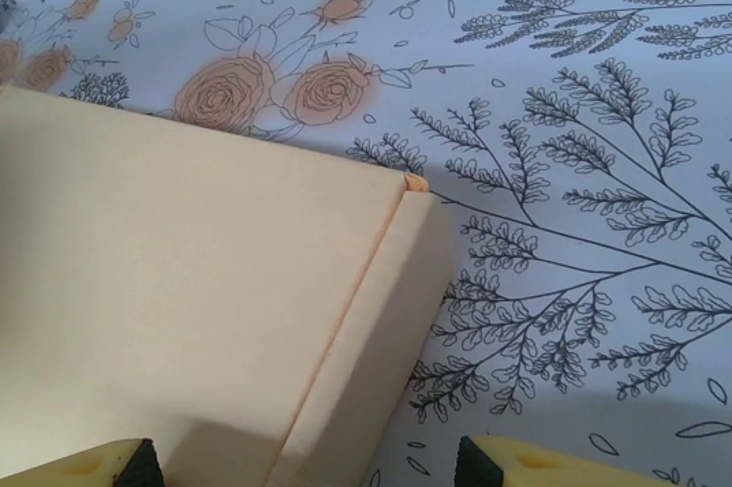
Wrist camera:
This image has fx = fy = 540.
To point the jaws dead-on at the paper box at (127,274), how much should they move horizontally and vertically in the tool frame? In centimeters, please. Return JSON. Use signs: + is right and down. Answer: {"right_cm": -3.9, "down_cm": -1.9}
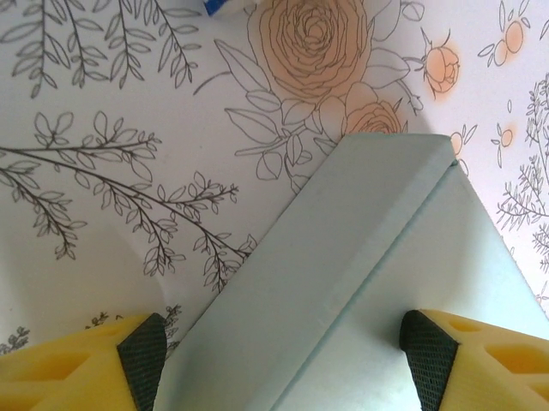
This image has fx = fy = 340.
To point the jaws dead-on at the box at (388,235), how much should they move horizontally and vertically in the tool frame? In centimeters, please. Return JSON. Count right and down as positive. Answer: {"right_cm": 2.4, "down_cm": -3.2}
